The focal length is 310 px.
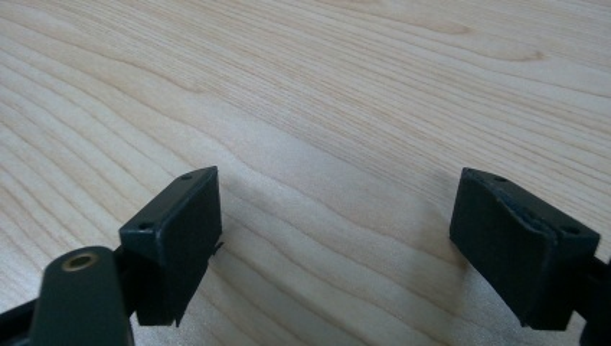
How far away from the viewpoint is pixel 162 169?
0.12 m

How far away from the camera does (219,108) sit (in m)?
0.13

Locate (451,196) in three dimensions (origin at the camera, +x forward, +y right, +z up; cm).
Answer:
(10.9, 5.1, -0.8)

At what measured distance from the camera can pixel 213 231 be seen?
0.09m

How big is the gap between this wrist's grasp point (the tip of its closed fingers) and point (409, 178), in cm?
2.9

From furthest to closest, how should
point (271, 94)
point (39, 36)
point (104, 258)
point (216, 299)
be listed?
point (39, 36) > point (271, 94) > point (216, 299) > point (104, 258)

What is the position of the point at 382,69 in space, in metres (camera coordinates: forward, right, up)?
(0.138, 0.034, 0.045)

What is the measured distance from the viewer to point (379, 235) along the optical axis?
0.339 feet

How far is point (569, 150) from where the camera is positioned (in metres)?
0.12

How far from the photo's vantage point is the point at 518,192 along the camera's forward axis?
7.3cm

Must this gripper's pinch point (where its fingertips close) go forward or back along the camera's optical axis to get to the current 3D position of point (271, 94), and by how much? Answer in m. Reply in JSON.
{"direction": "forward", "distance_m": 0.020}

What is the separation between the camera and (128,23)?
0.514 ft

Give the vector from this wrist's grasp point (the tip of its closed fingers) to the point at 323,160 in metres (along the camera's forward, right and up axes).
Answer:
(0.005, -0.002, 0.011)

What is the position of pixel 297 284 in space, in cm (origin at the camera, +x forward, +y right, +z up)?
(9.7, -0.2, -3.5)

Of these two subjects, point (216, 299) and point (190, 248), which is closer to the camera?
point (190, 248)

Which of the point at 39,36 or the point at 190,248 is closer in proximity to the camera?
the point at 190,248

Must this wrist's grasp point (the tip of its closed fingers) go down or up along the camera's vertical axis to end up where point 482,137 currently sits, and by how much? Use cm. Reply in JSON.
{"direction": "up", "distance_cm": 2.0}

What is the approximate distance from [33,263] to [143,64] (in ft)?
0.30

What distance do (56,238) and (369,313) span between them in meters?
0.10

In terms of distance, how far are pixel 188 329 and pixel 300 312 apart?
0.110 feet

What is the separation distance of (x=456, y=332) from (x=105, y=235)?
0.12 m

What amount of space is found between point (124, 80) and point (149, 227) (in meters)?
0.10

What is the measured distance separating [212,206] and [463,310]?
0.259 ft

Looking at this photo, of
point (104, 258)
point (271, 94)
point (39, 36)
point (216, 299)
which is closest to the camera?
point (104, 258)

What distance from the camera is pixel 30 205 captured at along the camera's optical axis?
0.363 feet

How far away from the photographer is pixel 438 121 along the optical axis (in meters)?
0.12

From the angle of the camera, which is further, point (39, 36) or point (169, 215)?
point (39, 36)
